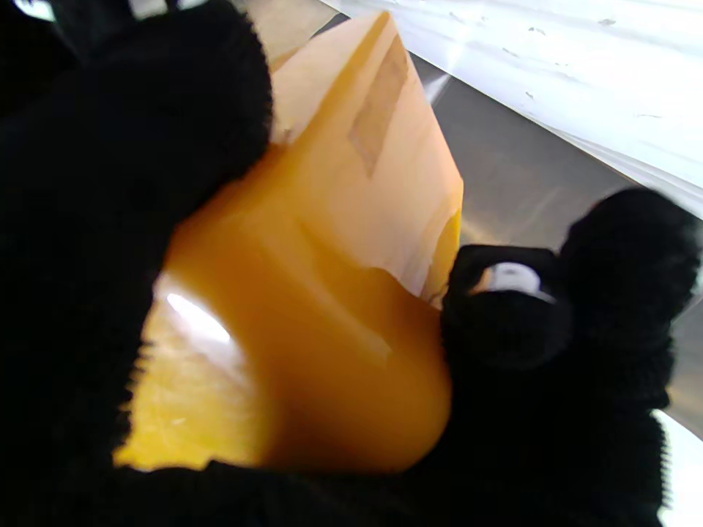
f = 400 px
Q: distance between pixel (608,280) and pixel (578,32) in m? No need to be exact. Answer in JSON.
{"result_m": 0.19}
How far back from the lens is pixel (698,121) in m? No need to be exact. Answer in JSON.
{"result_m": 0.20}
Is distance camera to pixel (449,91) smaller than 0.7 m? Answer in JSON.
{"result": true}
Work out how much farther pixel (578,32) lies from the camera than pixel (523,319) does. Answer in m. No need to be exact. Answer in JSON.
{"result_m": 0.13}
